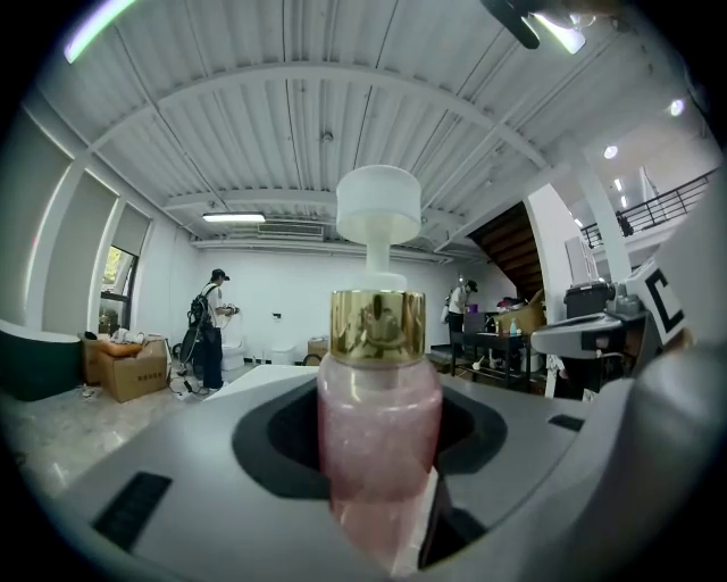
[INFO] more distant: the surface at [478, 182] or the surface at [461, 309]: the surface at [461, 309]
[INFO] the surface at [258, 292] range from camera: 3.29 metres
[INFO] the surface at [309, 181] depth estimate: 2.06 metres
